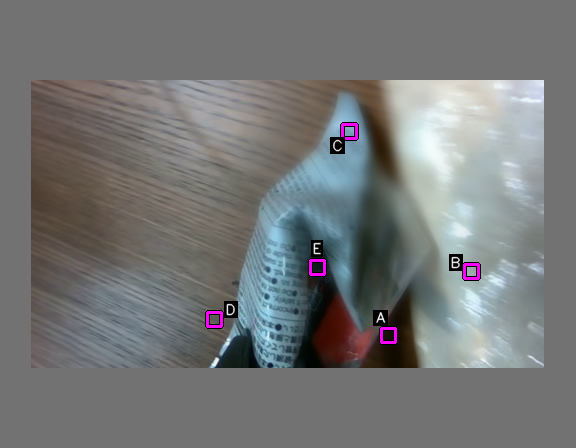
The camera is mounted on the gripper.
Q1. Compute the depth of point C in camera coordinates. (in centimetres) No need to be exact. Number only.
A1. 10

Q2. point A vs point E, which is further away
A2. point A

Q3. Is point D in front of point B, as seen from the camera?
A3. No

